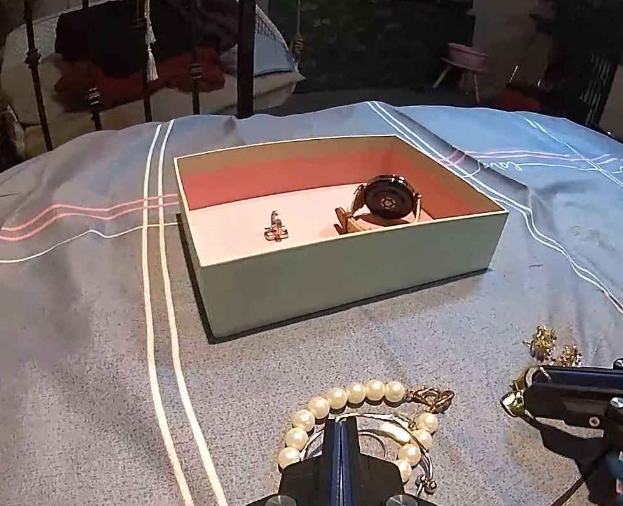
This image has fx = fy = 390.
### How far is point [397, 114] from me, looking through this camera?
~21 inches

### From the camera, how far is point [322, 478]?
~3 inches

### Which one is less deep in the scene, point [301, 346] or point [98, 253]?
point [301, 346]

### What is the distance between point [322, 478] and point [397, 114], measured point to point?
~21 inches

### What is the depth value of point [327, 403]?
~7 inches

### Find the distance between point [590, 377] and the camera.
~6 inches

